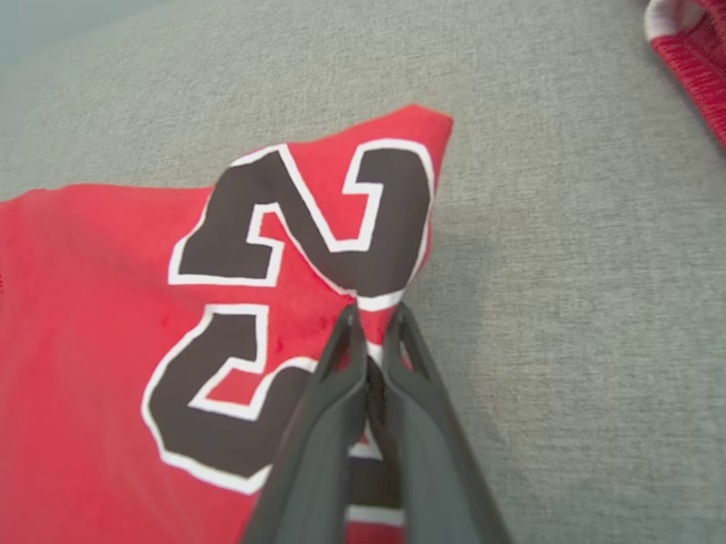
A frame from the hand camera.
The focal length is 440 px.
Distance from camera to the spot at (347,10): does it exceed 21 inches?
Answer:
no
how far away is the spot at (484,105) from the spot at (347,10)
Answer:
It comes to 11.3 centimetres.
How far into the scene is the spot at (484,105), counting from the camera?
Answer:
The spot at (484,105) sits about 18.0 centimetres away.
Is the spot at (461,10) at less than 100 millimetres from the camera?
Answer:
no
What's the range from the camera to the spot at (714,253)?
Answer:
Approximately 13.3 centimetres.
